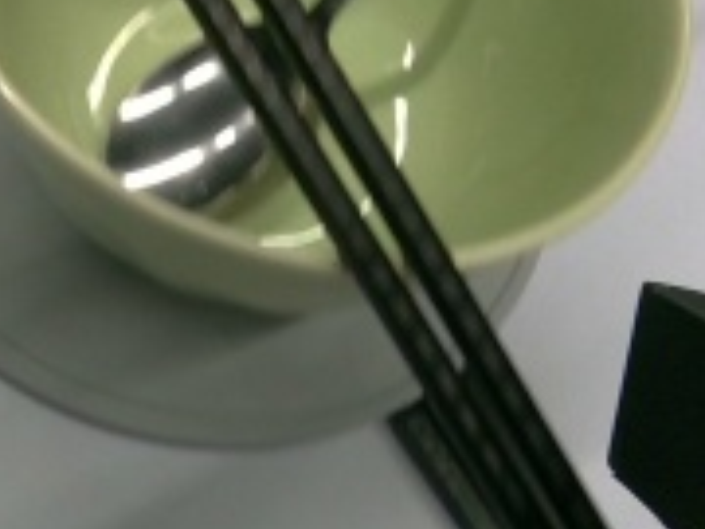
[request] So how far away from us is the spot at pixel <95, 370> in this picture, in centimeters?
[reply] 15.9 cm
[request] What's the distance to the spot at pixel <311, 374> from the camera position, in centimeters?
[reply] 17.2 cm
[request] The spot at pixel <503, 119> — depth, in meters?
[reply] 0.178 m
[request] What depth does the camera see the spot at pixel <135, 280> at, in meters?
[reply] 0.168 m
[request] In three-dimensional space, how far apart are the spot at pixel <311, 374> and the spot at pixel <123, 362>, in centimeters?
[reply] 3.8 cm
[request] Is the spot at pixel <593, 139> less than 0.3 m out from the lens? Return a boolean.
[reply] true
